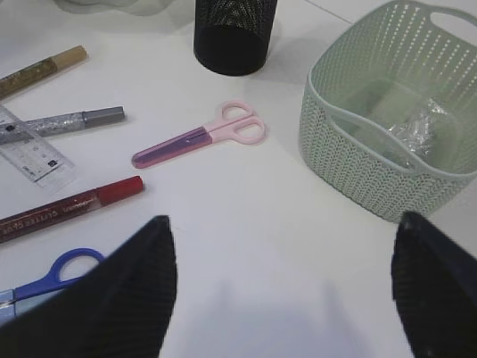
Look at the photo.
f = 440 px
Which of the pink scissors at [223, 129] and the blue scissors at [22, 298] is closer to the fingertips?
The blue scissors
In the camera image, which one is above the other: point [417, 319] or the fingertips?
The fingertips
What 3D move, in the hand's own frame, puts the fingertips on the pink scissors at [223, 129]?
4.9 centimeters left; 8.8 centimeters down; 26.7 centimeters forward
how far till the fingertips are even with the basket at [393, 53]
Roughly 37.0 centimeters
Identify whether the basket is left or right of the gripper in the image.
Right
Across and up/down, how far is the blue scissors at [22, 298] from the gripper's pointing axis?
15.8 centimeters left; 13.0 centimeters down
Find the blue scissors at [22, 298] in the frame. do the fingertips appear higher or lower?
Higher
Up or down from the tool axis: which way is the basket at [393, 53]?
Down
